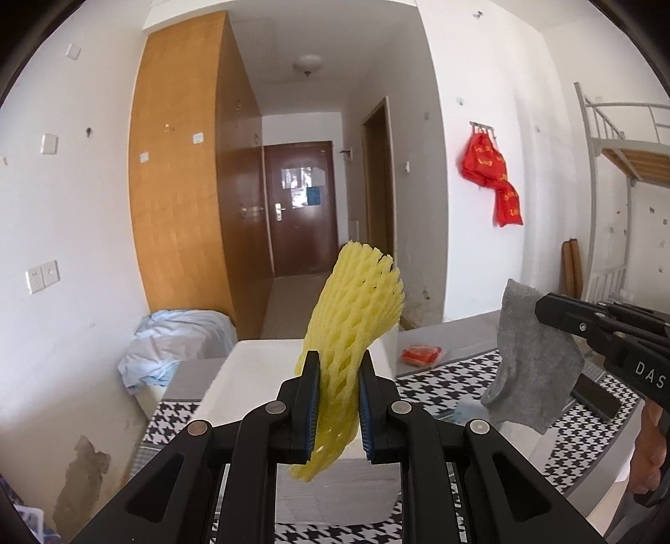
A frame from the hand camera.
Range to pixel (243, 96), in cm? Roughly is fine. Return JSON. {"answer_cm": 171}
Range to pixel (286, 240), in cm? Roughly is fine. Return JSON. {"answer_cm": 377}
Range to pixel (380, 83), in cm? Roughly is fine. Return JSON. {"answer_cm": 179}
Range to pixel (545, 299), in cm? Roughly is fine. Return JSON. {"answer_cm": 13}
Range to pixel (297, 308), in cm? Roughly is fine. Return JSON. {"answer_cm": 273}
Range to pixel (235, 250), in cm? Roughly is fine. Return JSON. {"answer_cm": 158}
